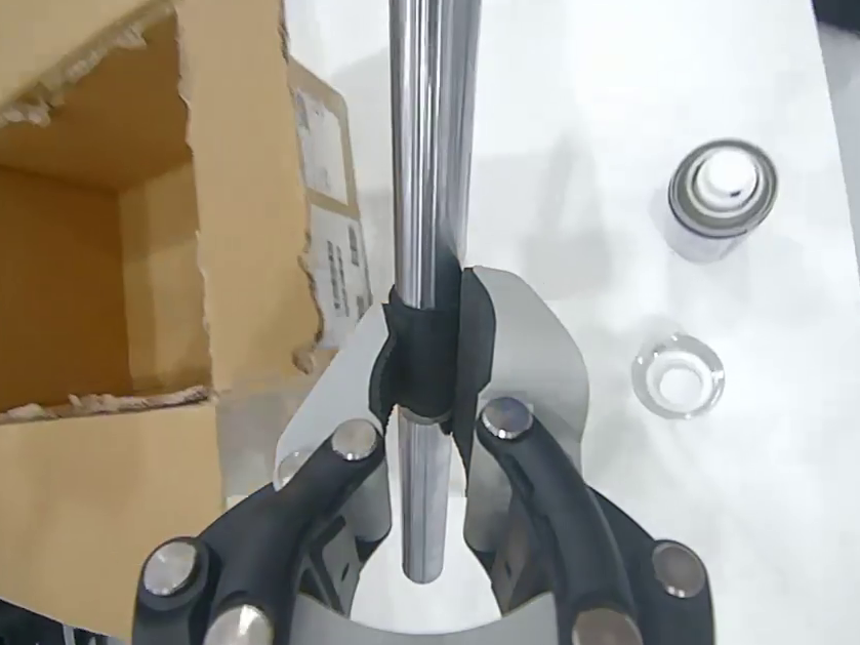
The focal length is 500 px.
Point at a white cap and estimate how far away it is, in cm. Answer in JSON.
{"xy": [728, 176], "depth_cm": 20.7}
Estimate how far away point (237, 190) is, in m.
0.21
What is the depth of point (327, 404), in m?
0.10
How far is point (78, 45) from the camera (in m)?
0.31
